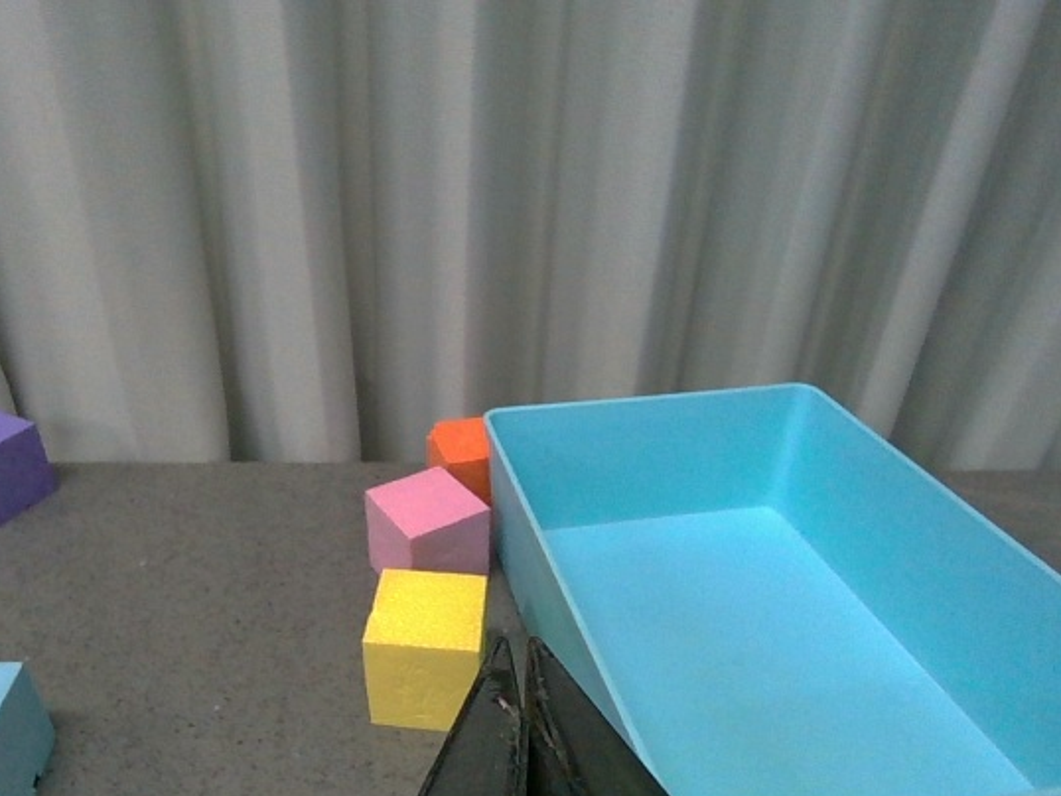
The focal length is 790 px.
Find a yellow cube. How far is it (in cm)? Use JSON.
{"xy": [424, 629], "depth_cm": 38.3}
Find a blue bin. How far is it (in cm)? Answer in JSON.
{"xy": [819, 645], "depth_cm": 46.1}
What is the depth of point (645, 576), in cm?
51.6
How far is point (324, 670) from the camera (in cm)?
45.0
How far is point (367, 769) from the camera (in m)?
0.391
